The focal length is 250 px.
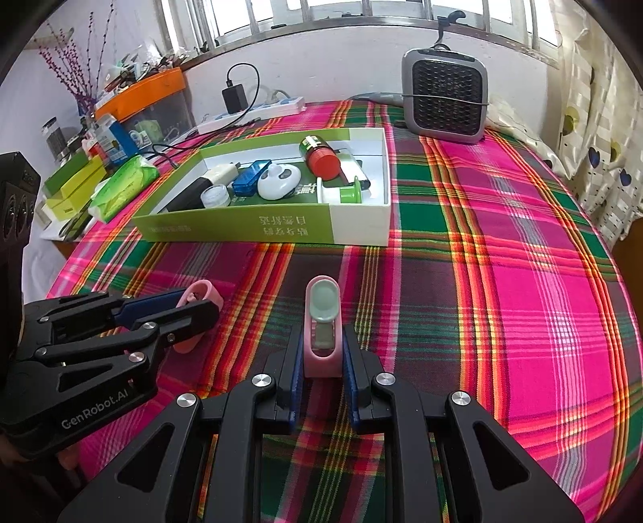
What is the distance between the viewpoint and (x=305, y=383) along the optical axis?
11.7cm

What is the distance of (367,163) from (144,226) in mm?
239

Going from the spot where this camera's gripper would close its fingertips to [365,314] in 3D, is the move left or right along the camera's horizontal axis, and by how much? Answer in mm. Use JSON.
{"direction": "right", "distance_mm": 25}

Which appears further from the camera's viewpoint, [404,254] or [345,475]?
[404,254]

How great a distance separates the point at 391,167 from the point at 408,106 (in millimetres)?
118

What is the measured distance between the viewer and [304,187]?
228 millimetres

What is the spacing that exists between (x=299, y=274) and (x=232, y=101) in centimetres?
50.4

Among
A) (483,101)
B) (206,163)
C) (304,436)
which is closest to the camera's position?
(304,436)

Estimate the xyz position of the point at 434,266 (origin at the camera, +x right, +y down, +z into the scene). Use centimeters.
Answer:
(7.5, -0.2, 15.1)

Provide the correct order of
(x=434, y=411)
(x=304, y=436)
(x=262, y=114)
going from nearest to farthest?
1. (x=434, y=411)
2. (x=304, y=436)
3. (x=262, y=114)

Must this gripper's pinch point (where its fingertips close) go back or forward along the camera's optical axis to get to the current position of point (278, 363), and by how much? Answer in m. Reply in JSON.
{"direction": "back", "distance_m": 0.039}

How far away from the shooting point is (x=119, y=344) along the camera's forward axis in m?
0.077

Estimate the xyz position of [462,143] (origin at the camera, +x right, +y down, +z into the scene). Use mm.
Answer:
(201, -177, 273)

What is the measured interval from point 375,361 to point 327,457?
0.178 ft

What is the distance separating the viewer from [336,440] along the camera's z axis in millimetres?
96

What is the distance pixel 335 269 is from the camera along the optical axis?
0.162 meters

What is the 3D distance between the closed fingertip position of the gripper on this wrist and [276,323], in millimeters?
30

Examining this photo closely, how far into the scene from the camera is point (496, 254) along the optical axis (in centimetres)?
14.8

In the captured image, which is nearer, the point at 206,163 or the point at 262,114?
the point at 206,163

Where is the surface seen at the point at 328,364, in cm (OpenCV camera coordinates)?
(0.4, 4.2, 10.5)

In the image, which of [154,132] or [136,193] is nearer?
[136,193]

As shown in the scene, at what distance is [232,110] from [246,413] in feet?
1.944

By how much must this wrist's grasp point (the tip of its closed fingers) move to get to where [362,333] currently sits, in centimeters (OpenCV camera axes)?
(2.2, -0.2, 0.2)

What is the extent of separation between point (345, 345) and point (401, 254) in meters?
0.085

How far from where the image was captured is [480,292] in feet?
0.434

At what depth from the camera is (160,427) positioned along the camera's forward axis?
5.0cm

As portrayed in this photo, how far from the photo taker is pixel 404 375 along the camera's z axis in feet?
0.366
